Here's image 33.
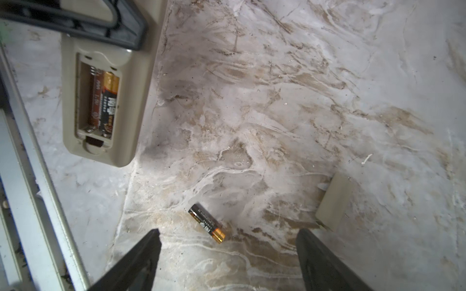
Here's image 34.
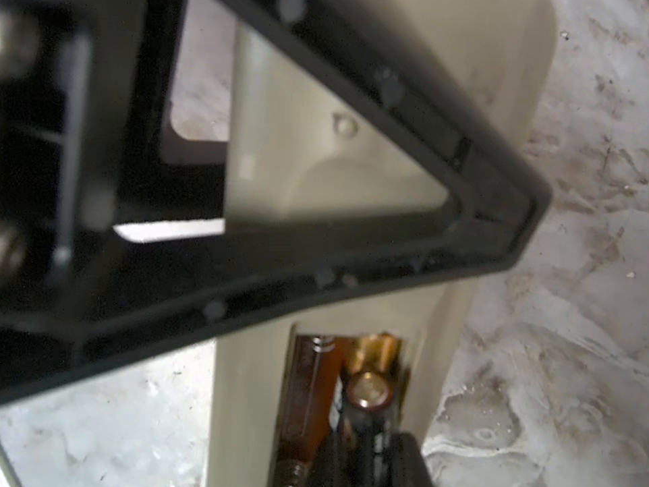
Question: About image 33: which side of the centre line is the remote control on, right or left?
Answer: left

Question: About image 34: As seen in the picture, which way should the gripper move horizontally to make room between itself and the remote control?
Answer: left

